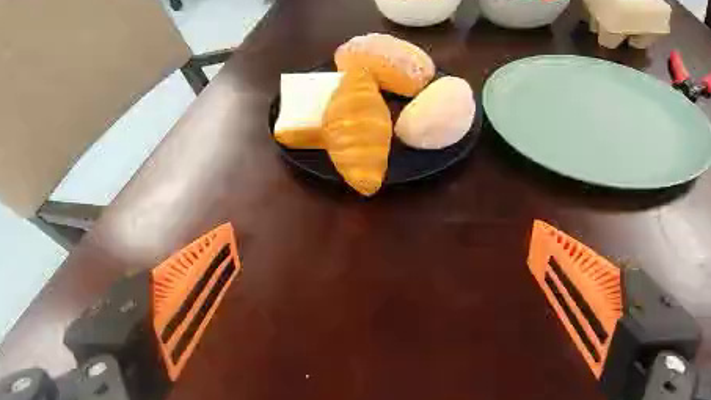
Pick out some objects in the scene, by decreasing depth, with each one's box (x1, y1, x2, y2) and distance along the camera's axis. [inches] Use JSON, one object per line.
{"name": "toy bread roll", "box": [334, 33, 435, 97], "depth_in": 18.3}
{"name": "toy bread slice", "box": [273, 72, 342, 149], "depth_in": 16.9}
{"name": "toy bread roll", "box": [396, 75, 476, 149], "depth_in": 15.6}
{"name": "black plate", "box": [268, 93, 483, 187], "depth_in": 15.4}
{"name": "toy bread slice", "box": [323, 69, 392, 196], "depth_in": 13.8}

